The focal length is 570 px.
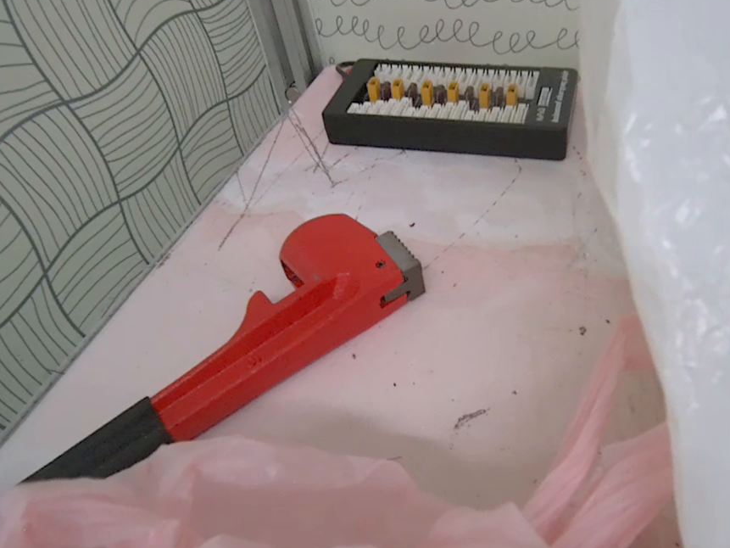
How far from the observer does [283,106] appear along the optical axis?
1.630 ft

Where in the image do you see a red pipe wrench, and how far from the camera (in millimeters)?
[309,315], 241 millimeters

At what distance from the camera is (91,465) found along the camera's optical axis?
212mm

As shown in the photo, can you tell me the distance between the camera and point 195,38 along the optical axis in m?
0.411

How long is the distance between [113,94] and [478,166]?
203 millimetres

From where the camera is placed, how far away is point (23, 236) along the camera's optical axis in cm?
31.7

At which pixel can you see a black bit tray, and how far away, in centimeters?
(448, 103), 33.7 centimeters

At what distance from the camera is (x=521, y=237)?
27.2cm

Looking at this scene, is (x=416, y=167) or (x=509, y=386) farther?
(x=416, y=167)

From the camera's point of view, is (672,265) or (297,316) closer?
(672,265)

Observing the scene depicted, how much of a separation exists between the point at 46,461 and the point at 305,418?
0.309 ft

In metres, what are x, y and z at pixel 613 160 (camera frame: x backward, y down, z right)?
(-0.105, -0.020, 0.048)

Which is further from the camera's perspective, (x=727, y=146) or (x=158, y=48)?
(x=158, y=48)

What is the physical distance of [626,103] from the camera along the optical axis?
104mm

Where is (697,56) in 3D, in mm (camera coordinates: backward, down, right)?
(-97, -37, 60)

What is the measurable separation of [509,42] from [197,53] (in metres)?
0.209

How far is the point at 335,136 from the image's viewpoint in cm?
35.6

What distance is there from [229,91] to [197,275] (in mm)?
195

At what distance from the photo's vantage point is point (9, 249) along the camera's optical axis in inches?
12.24
